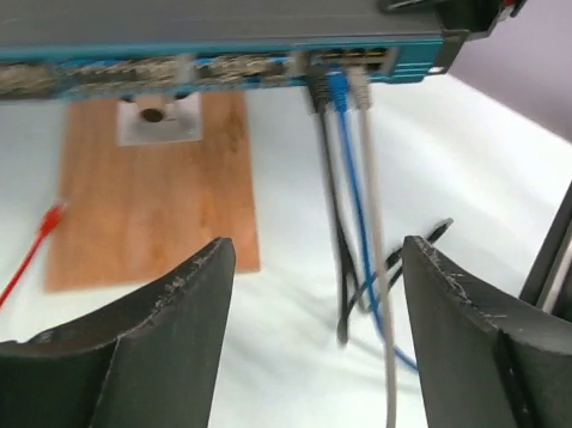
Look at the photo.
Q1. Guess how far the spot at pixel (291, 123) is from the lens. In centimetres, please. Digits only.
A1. 61.5

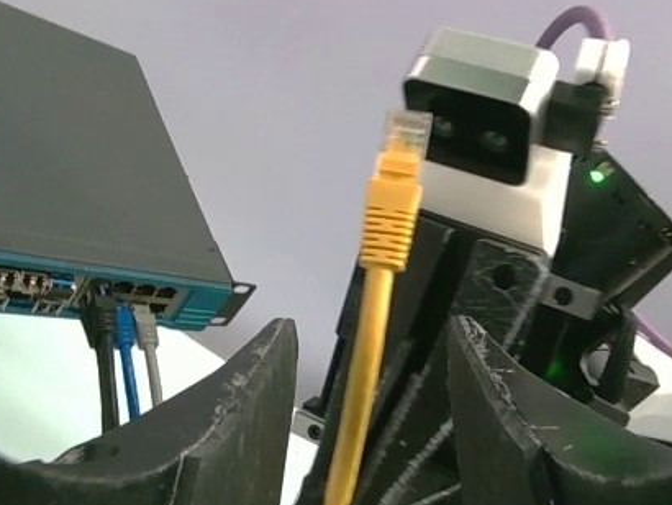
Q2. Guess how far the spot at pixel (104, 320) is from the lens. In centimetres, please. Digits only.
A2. 35.4

